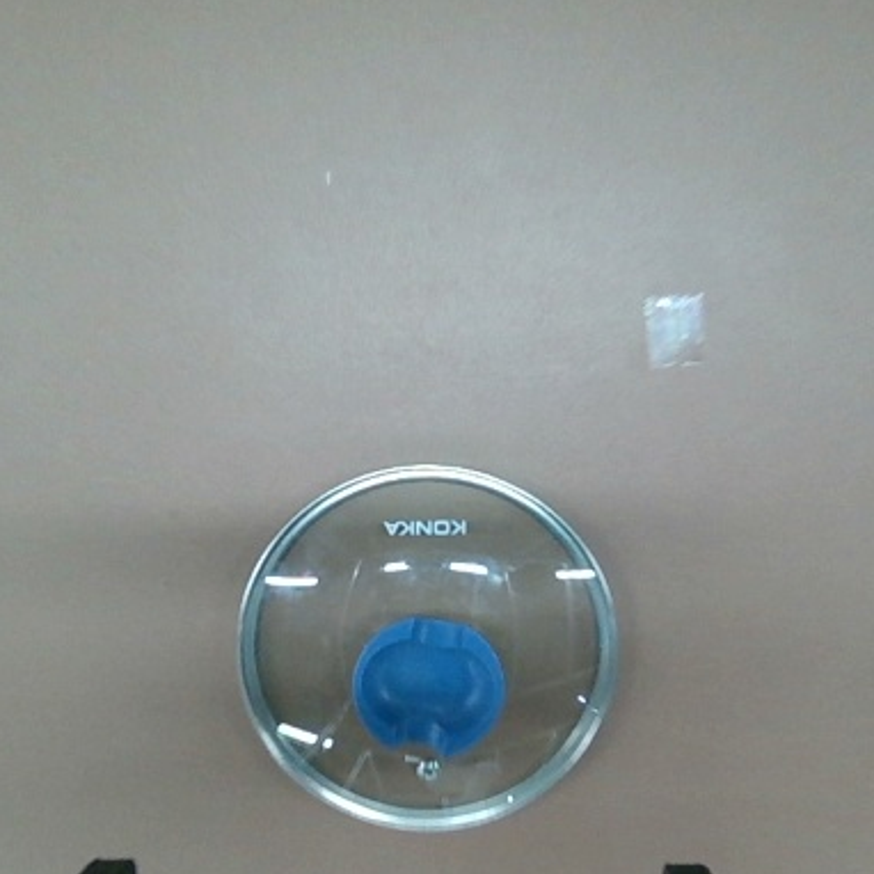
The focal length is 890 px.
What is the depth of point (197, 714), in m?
0.41
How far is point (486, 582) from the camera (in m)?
0.40
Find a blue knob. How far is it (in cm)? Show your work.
Pixel: (431, 689)
Edges: (353, 686), (504, 686)
Apparent size = 504 - 353 = 151 px
Real size ≈ 6.3 cm
Distance from the camera = focal length * real size / apparent size = 890 * 6.3 / 151 = 37.1 cm
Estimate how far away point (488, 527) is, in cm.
39.6
